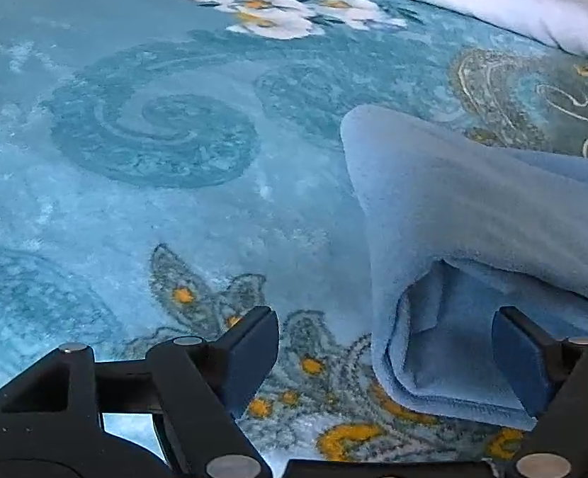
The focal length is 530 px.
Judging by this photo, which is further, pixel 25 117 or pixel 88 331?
pixel 25 117

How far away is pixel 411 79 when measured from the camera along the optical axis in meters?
0.364

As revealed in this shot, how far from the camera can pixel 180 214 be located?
24.1cm

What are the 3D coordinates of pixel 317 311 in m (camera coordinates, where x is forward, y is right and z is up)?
(0.211, 0.009, -0.029)

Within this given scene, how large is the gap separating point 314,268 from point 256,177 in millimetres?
65

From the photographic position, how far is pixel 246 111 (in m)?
0.312

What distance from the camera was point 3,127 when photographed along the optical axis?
0.899 ft

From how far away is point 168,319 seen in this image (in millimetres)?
201

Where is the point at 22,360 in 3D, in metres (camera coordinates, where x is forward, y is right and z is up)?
(0.178, -0.104, -0.047)

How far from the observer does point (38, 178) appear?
247 mm

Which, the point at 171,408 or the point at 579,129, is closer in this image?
the point at 171,408

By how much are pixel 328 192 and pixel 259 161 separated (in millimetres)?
42

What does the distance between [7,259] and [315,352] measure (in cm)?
13.9

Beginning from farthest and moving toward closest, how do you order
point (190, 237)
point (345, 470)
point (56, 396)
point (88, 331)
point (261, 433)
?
point (190, 237), point (88, 331), point (261, 433), point (56, 396), point (345, 470)

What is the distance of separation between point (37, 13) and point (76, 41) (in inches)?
3.15

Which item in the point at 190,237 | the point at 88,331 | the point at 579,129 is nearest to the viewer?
the point at 88,331

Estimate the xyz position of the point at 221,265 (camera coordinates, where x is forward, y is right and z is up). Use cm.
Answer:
(22.3, -3.1, -1.1)

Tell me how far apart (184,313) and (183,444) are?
136 millimetres

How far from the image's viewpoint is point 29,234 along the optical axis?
8.68 inches

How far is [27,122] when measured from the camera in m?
0.280

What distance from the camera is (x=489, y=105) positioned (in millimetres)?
352

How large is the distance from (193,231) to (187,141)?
6.9cm

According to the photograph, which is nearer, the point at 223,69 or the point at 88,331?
the point at 88,331
